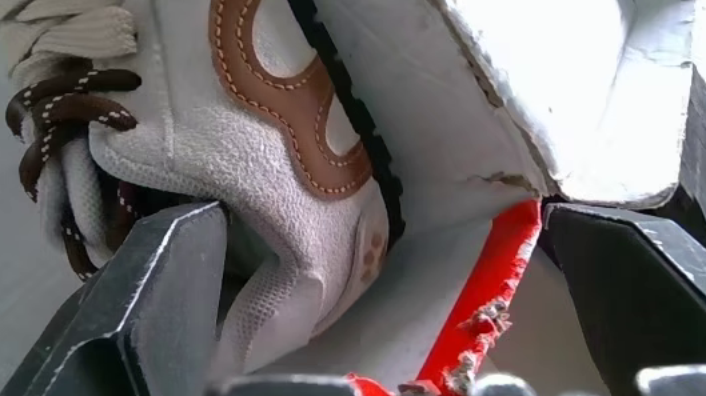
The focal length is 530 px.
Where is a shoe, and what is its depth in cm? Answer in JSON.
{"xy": [168, 78], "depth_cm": 10.0}
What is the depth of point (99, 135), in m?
0.093
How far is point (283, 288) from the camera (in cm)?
10.5
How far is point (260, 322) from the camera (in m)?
0.104
